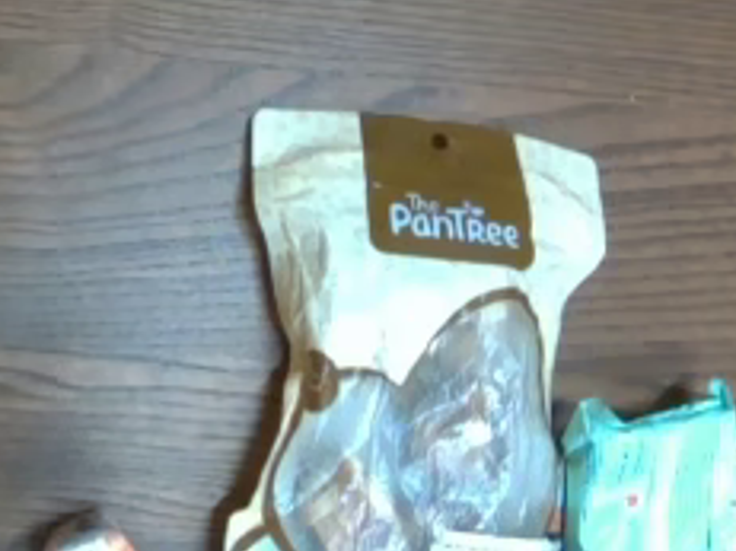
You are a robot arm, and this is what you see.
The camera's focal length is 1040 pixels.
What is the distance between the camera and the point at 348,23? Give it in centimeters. 44.3 cm
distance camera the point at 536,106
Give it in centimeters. 46.9 cm
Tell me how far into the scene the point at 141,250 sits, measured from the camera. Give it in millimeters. 406 mm
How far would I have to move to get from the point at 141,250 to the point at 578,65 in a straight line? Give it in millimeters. 211 mm
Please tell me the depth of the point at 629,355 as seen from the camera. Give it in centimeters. 47.6 cm
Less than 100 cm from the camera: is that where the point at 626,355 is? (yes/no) yes
